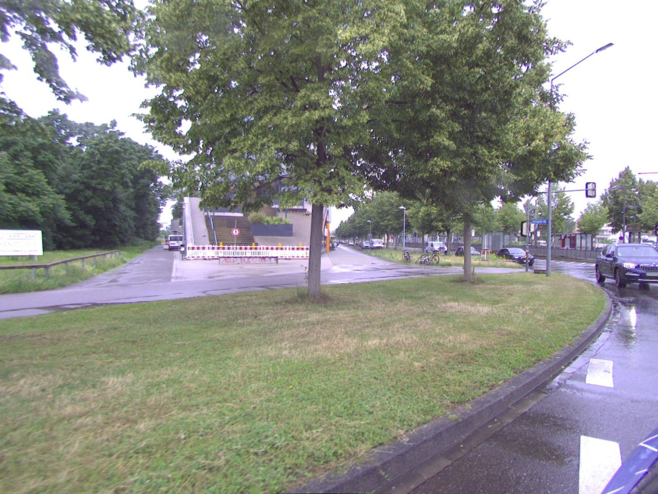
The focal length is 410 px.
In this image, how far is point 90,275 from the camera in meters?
16.8

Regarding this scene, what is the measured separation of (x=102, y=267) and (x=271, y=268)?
28.5ft

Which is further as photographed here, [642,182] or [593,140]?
[642,182]

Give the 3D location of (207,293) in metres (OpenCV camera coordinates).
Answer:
(-3.68, 1.34, 12.26)

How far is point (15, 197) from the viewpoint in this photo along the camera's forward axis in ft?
112

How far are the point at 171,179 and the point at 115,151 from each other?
4768 centimetres

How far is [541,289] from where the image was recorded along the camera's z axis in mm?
13398

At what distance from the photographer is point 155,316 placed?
330 inches

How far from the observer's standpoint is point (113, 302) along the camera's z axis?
400 inches

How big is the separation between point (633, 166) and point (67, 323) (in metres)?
78.4

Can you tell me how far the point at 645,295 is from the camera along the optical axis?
15.0 meters

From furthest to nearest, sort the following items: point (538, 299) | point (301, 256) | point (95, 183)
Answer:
point (95, 183)
point (301, 256)
point (538, 299)

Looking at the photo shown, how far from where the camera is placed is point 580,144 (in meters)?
13.2

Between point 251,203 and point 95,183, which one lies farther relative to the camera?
point 95,183

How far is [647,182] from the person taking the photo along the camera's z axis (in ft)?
205

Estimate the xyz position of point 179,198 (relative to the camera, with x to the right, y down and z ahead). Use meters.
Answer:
(-3.26, -1.01, 8.85)

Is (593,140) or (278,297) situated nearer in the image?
(278,297)

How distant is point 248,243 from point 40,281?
23.3 m

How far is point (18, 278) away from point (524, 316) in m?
14.1

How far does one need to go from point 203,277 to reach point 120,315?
27.3 ft

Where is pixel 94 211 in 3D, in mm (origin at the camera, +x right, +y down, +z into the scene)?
(-29617, -4312, 51207)

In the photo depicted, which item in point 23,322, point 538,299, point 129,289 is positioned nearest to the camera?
point 23,322

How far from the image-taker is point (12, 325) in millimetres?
7294
